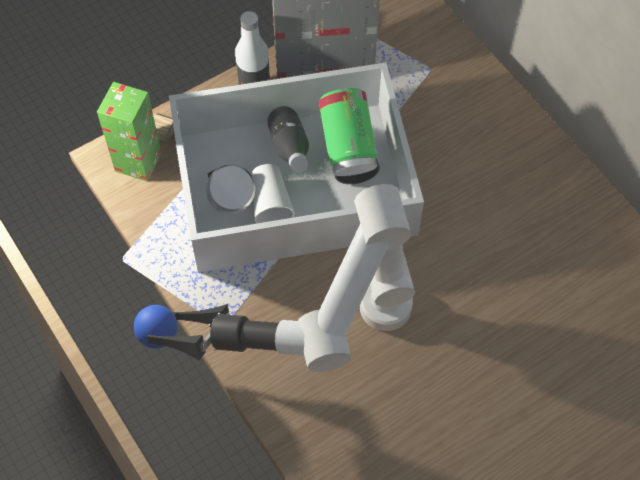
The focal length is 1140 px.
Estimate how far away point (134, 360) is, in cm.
282.3
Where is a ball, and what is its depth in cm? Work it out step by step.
Location: (155, 324)
Opposite edges: (139, 341), (170, 311)
Size in pixels = sqrt((170 - 139)^2 + (341 - 311)^2) = 43 px
Real size: about 6.8 cm
Depth = focal length * real size / size in pixels = 1140 * 6.8 / 43 = 180.3 cm
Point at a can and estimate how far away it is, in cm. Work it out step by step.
Location: (230, 189)
Opposite edges: (213, 172), (247, 206)
Size in pixels = sqrt((247 - 213)^2 + (206 - 172)^2) = 48 px
Real size: about 8.4 cm
Depth = focal length * real size / size in pixels = 1140 * 8.4 / 48 = 199.5 cm
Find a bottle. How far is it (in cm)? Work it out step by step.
Location: (251, 52)
Opposite edges: (236, 48), (266, 45)
Size in pixels = sqrt((266 - 236)^2 + (48 - 45)^2) = 30 px
Real size: about 5.6 cm
Depth = focal length * real size / size in pixels = 1140 * 5.6 / 30 = 212.8 cm
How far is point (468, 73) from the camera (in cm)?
221.4
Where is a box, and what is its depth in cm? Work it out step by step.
Location: (130, 131)
Opposite edges: (105, 137), (155, 125)
Size in pixels = sqrt((155 - 105)^2 + (137 - 125)^2) = 51 px
Real size: about 9.2 cm
Depth = focal length * real size / size in pixels = 1140 * 9.2 / 51 = 205.6 cm
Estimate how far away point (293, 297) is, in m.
1.985
